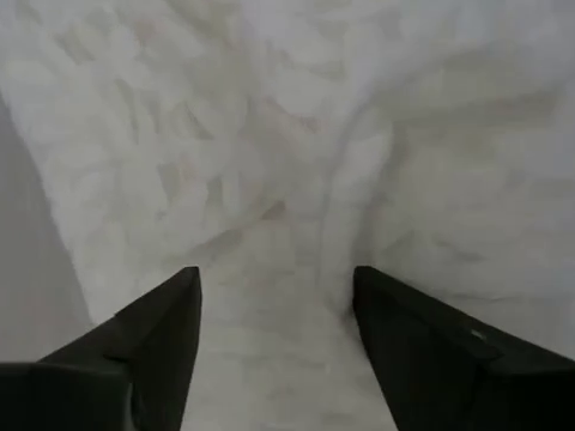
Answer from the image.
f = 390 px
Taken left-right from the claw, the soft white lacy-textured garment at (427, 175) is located 4.1 centimetres right.
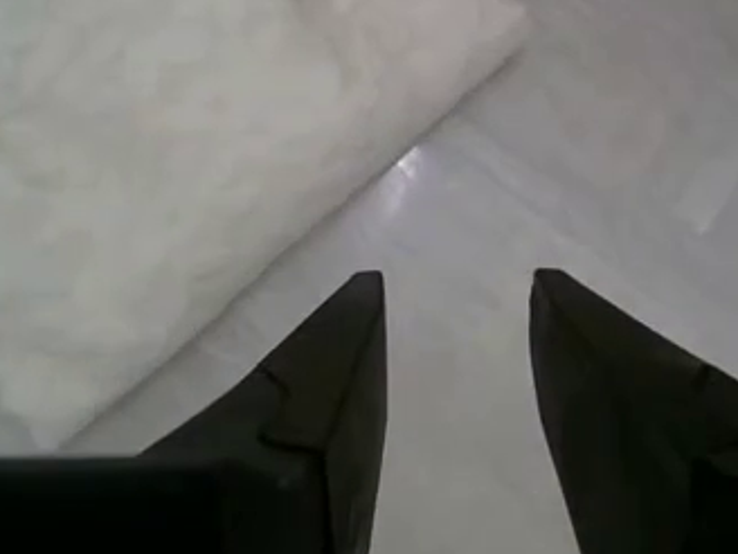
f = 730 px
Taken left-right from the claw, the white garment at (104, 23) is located 11.2 centimetres left.
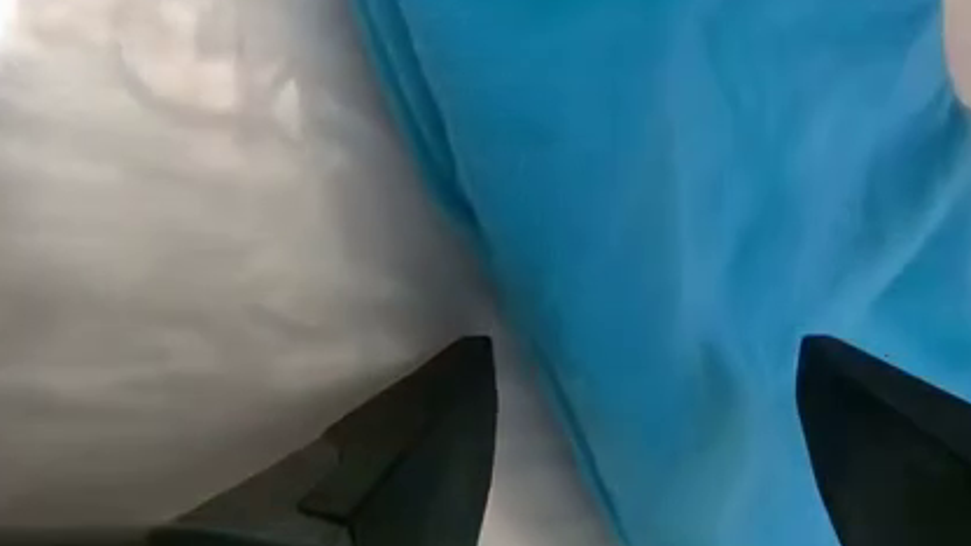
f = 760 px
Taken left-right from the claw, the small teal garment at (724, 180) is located 1.8 centimetres right.
